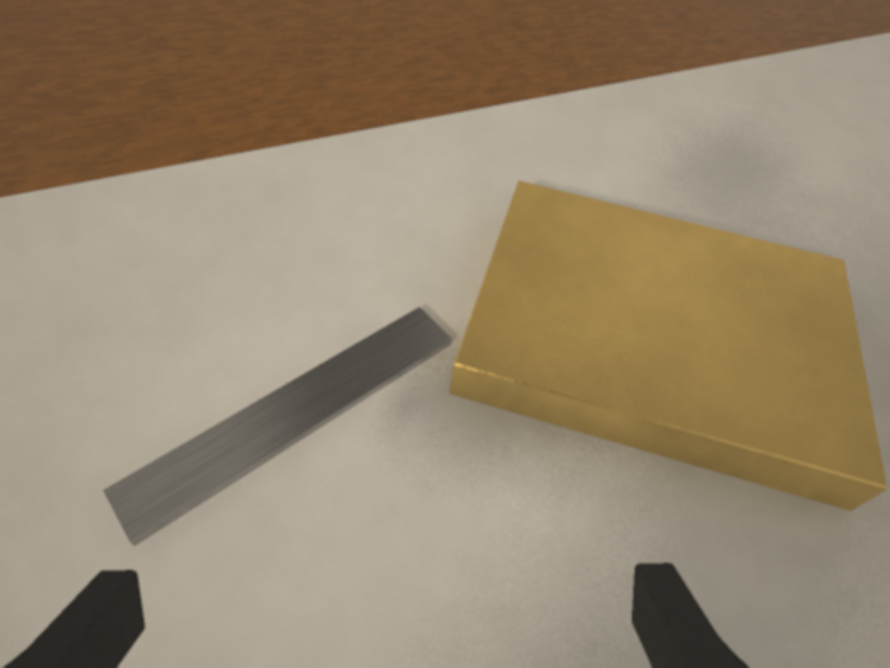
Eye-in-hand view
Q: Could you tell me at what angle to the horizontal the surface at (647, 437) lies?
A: 90°
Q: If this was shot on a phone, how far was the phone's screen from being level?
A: 38°
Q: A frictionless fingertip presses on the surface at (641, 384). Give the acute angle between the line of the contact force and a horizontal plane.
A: 90°
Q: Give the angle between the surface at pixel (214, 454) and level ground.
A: 0°
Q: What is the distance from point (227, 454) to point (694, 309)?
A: 7.7 in
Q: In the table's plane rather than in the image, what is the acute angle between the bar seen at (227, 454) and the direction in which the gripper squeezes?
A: 40°
